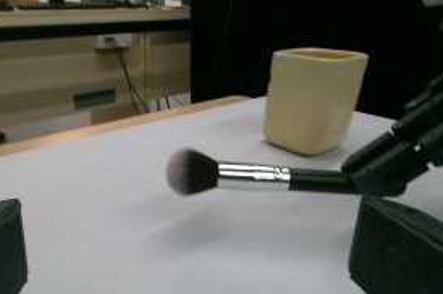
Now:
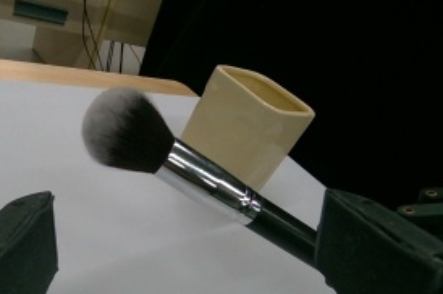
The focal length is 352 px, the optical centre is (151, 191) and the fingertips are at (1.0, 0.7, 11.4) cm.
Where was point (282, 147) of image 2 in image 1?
[351, 90]
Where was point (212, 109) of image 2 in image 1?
[283, 85]
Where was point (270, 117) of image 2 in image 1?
[334, 68]
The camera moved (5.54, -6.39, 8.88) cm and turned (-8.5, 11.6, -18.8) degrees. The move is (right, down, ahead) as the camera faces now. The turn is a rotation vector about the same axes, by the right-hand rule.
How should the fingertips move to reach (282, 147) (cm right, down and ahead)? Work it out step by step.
In image 1: (351, 90)
Lens distortion: small
With the camera's turn undone = (351, 90) rotated by (8.5, -11.6, 18.8) degrees = (300, 101)
Parallax in y = 101 - 147 = -46 px
Pixels from centre = 101 - 191 = -90 px
Depth = (focal length * move down - pixels from centre * move ahead) / parallax = (352 * (-6.39) - (-90) * 8.88) / (-46) = (-2249.28 - (-799.2)) / (-46) = -1450.08 / (-46) = 31.5 cm
Right of the camera = (x - centre x) * depth / focal length = (282 - 151) * 31.5 / 352 = 11.7 cm
Down from the camera = (y - centre y) * depth / focal length = (147 - 191) * 31.5 / 352 = -3.9 cm
Offset = (right, down, depth) - fingertips = (11.7, -3.9, 31.5) - (1.0, 0.7, 11.4) = (10.7, -4.6, 20.1) cm
Between the fingers? no
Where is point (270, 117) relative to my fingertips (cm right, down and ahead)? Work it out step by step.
In image 1: (334, 68)
Lens distortion: small
With the camera's turn undone = (334, 68) rotated by (8.5, -11.6, 18.8) degrees = (294, 74)
Parallax in y = 74 - 117 = -43 px
Pixels from centre = 74 - 191 = -117 px
Depth = (focal length * move down - pixels from centre * move ahead) / parallax = (352 * (-6.39) - (-117) * 8.88) / (-43) = (-2249.28 - (-1038.96)) / (-43) = -1210.32 / (-43) = 28.1 cm
Right of the camera = (x - centre x) * depth / focal length = (270 - 151) * 28.1 / 352 = 9.5 cm
Down from the camera = (y - centre y) * depth / focal length = (117 - 191) * 28.1 / 352 = -5.9 cm
Offset = (right, down, depth) - fingertips = (9.5, -5.9, 28.1) - (1.0, 0.7, 11.4) = (8.5, -6.6, 16.7) cm
Between the fingers? no
